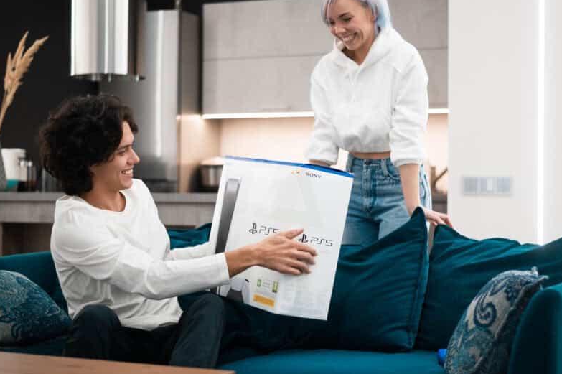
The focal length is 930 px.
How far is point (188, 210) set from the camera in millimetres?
4856

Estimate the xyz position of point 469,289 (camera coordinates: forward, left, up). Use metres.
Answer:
(2.60, -0.53, -0.29)

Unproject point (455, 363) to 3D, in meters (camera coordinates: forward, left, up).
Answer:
(2.11, -0.40, -0.40)

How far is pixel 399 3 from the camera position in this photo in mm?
6418

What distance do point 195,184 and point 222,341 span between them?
4632mm

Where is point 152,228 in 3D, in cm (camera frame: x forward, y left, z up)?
(260, 36, -12)

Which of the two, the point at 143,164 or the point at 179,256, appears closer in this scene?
the point at 179,256

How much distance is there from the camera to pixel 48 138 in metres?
2.51

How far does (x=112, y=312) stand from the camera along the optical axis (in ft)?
7.51

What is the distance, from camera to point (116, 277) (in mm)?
2308

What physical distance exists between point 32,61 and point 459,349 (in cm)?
562

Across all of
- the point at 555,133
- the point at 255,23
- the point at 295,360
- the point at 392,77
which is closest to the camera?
the point at 295,360

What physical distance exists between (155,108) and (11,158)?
1.23 meters

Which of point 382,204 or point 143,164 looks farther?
point 143,164

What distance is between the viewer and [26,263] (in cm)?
307

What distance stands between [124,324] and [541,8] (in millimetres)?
2711

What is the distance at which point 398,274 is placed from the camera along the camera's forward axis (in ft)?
8.74

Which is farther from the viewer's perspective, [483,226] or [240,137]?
[240,137]

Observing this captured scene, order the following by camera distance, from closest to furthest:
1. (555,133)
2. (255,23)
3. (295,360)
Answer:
(295,360)
(555,133)
(255,23)

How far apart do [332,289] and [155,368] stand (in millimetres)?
892

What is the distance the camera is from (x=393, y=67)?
9.54 feet

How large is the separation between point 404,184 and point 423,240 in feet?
0.81

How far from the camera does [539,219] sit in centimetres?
425
